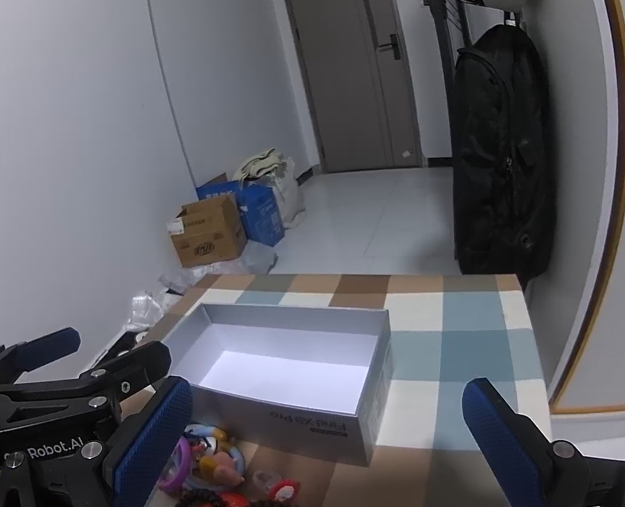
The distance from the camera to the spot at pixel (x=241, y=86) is 176.1 centimeters.
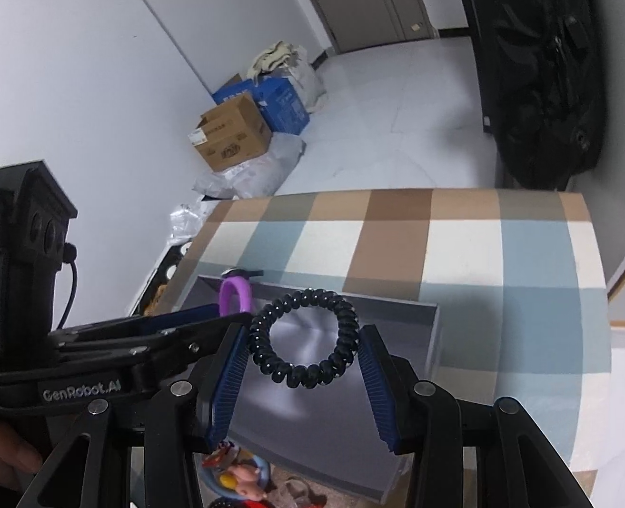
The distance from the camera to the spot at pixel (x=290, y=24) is 163.6 centimeters.
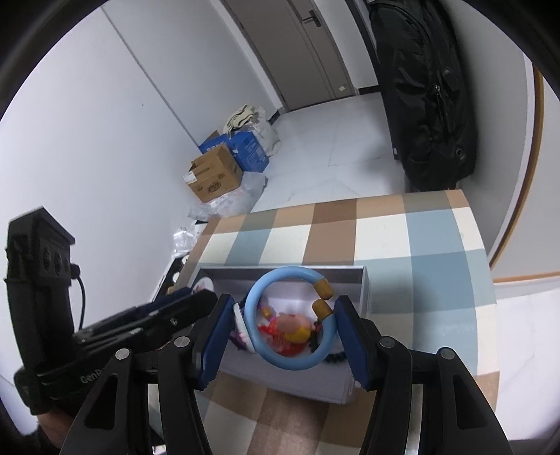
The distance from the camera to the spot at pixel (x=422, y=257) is 18.9 centimeters.
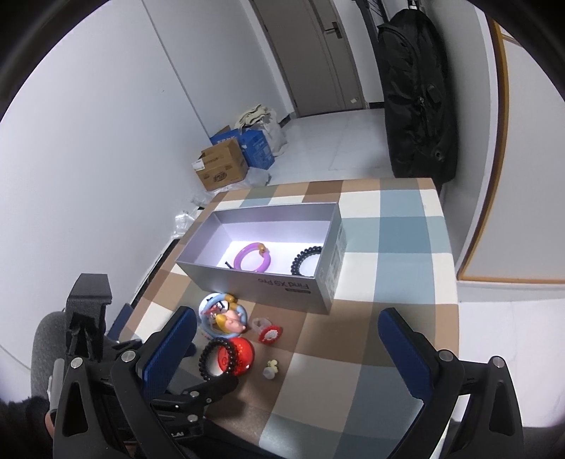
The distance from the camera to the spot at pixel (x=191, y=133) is 114.6 centimeters.
